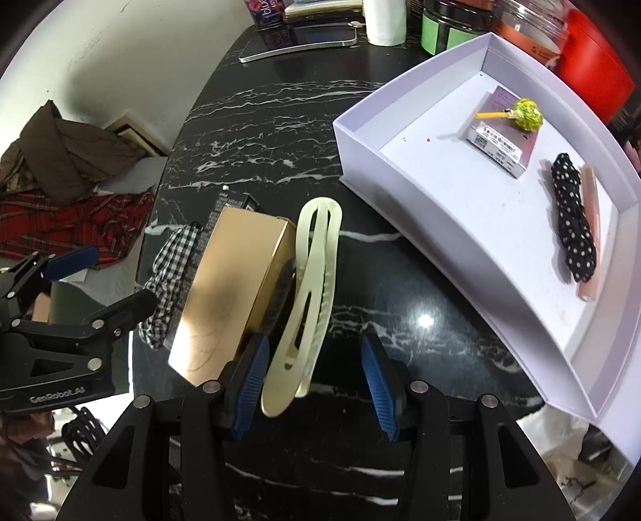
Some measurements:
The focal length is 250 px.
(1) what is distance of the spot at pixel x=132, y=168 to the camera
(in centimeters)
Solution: Approx. 54.7 cm.
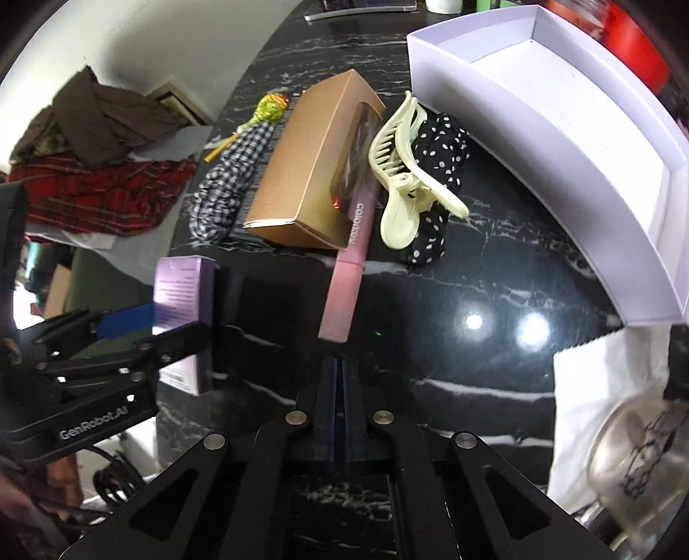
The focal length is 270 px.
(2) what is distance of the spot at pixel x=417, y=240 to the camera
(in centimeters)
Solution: Approx. 11.8 cm.
